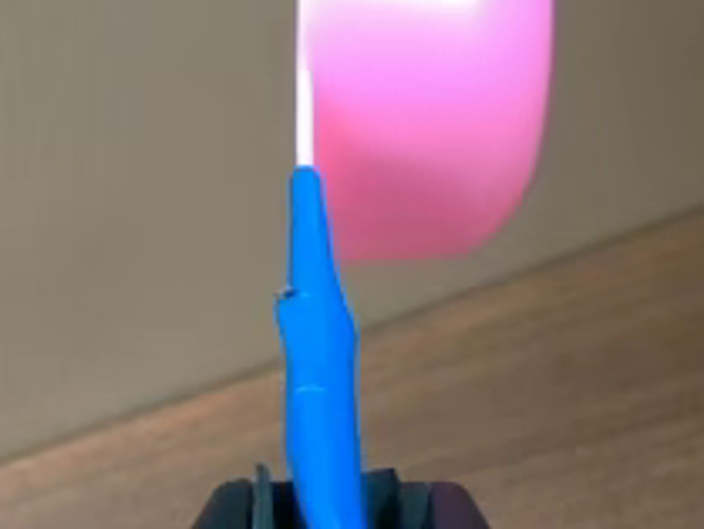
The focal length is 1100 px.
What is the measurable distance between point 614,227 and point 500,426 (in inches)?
5.72

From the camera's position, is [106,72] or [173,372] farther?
[173,372]

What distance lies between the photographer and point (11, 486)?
2.097 feet

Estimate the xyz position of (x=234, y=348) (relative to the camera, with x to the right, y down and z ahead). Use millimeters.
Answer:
(-68, 47, 638)

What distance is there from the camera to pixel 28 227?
549 mm

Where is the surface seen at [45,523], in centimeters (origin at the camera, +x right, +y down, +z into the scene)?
(-16.8, 14.0, 61.6)

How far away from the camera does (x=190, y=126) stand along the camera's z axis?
530 mm

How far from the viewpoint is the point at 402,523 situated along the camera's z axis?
0.090m

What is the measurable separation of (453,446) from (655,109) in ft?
0.692

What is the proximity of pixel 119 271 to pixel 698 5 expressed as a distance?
1.089 ft

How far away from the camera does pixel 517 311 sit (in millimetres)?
631

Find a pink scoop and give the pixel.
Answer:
(429, 21)

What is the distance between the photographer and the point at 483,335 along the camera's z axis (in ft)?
2.055

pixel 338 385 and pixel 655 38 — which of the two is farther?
pixel 655 38

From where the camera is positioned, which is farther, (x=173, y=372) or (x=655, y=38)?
(x=173, y=372)

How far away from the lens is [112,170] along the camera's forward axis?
1.761 ft

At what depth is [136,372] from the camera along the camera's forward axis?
0.633 meters

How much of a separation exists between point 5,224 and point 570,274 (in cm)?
31.5
